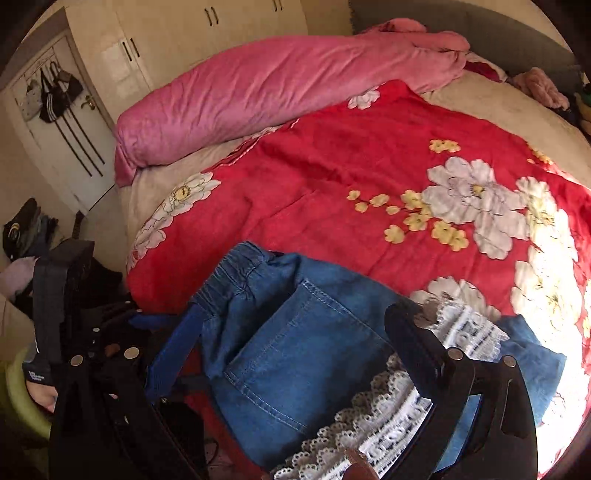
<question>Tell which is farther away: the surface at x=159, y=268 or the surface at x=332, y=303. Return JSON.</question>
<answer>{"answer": "surface at x=159, y=268"}</answer>
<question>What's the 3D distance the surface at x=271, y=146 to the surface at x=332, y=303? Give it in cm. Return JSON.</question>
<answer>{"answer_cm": 30.3}</answer>
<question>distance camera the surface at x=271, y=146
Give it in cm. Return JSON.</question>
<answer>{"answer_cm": 37.1}</answer>
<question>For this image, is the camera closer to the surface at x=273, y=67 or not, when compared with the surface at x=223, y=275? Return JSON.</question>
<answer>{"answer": false}</answer>
